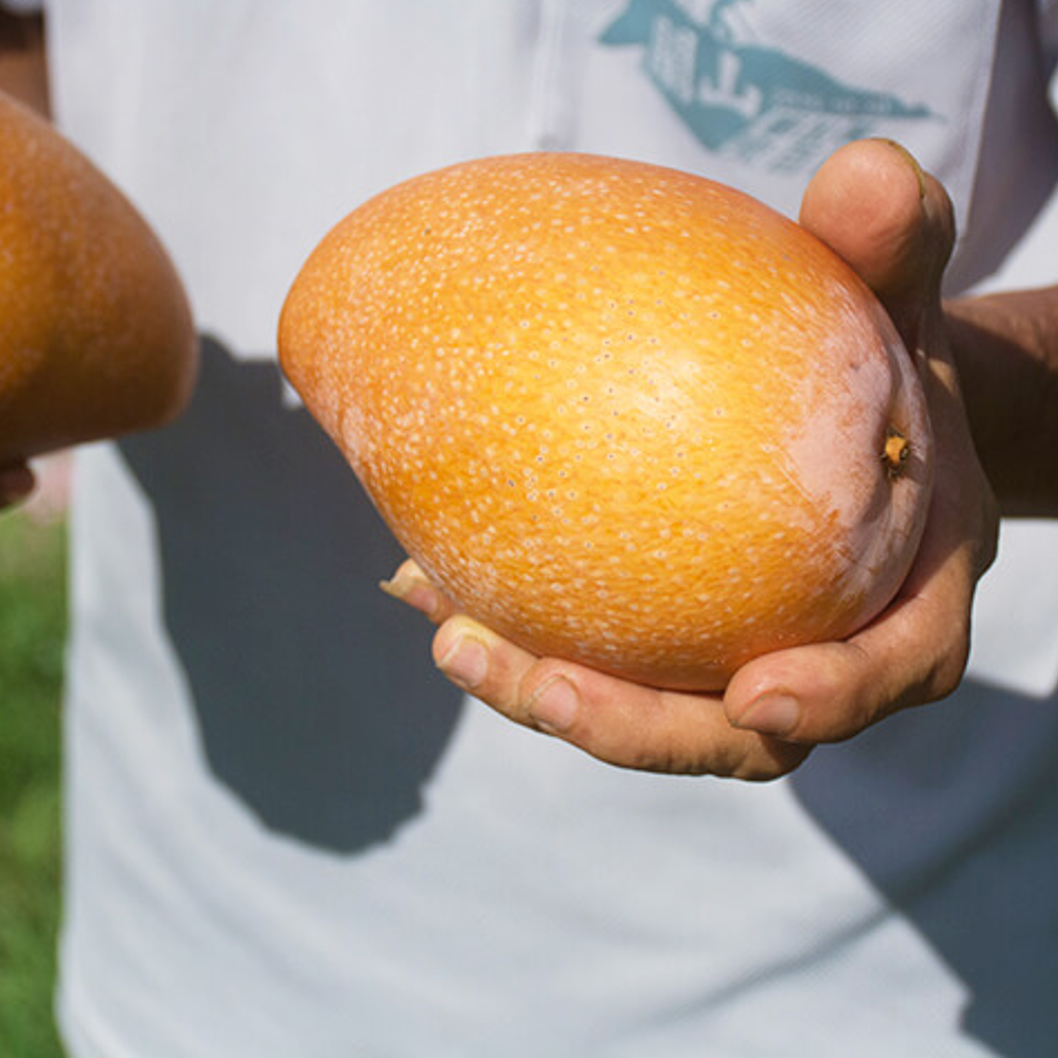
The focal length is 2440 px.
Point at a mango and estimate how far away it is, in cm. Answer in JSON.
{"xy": [619, 409], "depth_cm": 57.2}
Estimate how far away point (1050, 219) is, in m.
0.699
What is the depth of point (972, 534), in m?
0.593
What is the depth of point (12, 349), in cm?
66.0
